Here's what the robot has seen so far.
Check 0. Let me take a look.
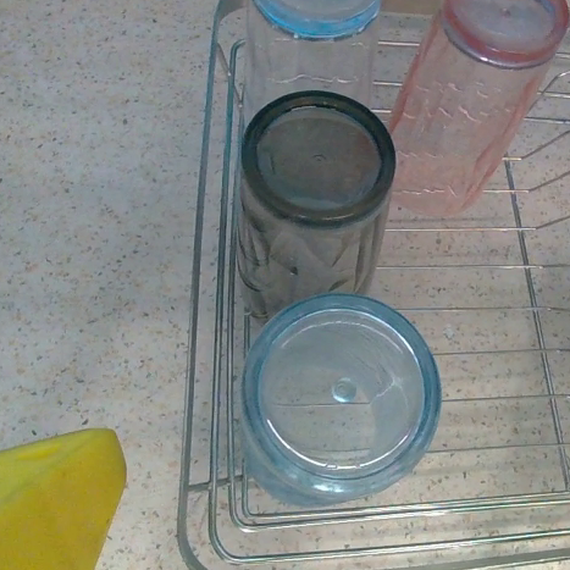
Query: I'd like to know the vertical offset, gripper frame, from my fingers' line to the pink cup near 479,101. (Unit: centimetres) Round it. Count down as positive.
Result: -5
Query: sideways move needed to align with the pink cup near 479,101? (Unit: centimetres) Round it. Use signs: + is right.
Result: +6
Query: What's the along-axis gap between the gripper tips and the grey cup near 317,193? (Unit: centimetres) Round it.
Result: 11
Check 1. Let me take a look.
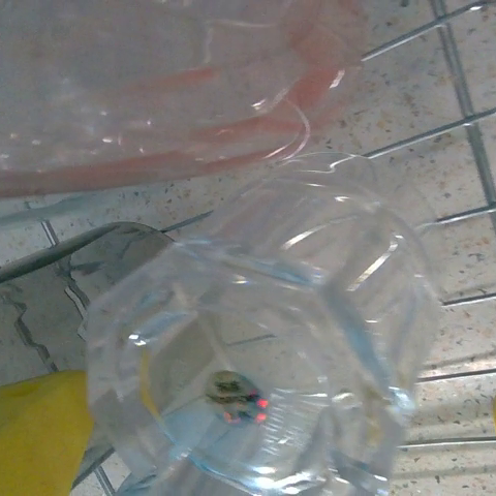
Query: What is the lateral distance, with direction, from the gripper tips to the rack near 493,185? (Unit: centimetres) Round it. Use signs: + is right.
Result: +8
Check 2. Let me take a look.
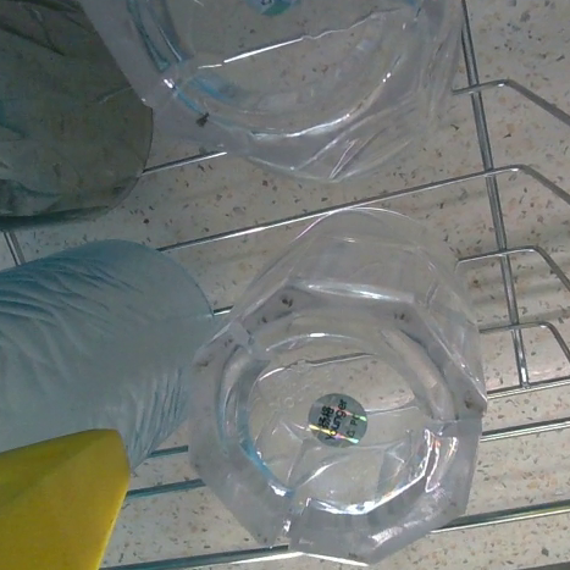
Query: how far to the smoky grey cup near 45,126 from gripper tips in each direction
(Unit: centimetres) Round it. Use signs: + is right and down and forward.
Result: [-8, -5, +6]
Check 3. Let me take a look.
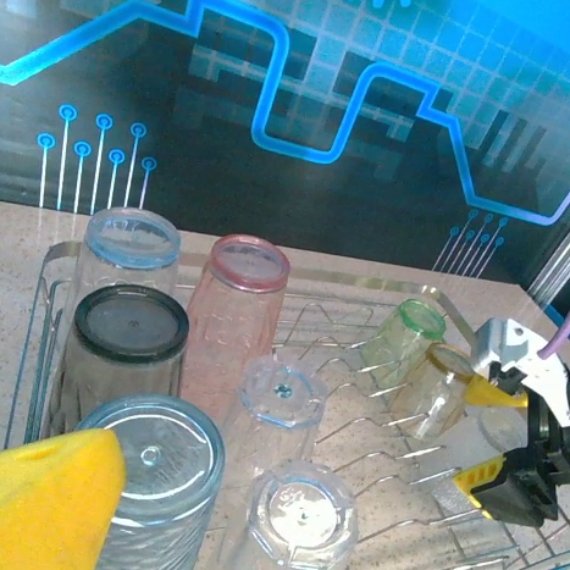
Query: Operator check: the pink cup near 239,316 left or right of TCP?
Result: left
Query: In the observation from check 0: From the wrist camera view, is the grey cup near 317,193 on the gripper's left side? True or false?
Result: true
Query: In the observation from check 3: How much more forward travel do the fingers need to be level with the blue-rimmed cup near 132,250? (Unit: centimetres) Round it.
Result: 22
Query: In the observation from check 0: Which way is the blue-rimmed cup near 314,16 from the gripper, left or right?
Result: left
